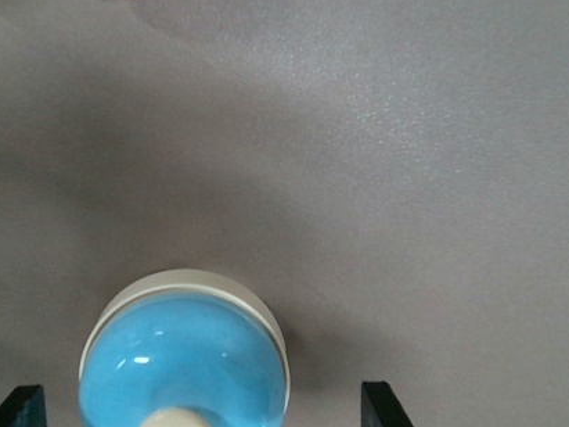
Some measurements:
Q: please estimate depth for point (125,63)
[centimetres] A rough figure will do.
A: 15 cm.
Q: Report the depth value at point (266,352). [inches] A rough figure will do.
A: Around 6 in.
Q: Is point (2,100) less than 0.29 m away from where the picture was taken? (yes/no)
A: yes
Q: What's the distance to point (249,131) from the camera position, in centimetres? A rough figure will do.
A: 16 cm, roughly.
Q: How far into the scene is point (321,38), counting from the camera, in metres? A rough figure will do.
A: Estimated at 0.15 m.
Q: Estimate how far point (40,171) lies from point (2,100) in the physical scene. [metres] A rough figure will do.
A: About 0.02 m.
